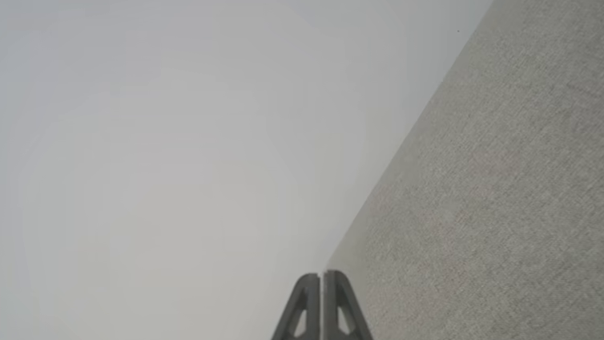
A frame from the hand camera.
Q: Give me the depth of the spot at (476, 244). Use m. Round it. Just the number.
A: 0.22
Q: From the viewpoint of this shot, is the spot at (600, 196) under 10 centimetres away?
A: No
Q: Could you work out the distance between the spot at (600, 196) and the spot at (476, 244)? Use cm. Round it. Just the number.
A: 7
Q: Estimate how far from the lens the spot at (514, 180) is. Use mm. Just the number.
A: 217
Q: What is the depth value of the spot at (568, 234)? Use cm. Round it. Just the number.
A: 17
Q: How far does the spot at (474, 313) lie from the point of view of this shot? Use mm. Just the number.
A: 202
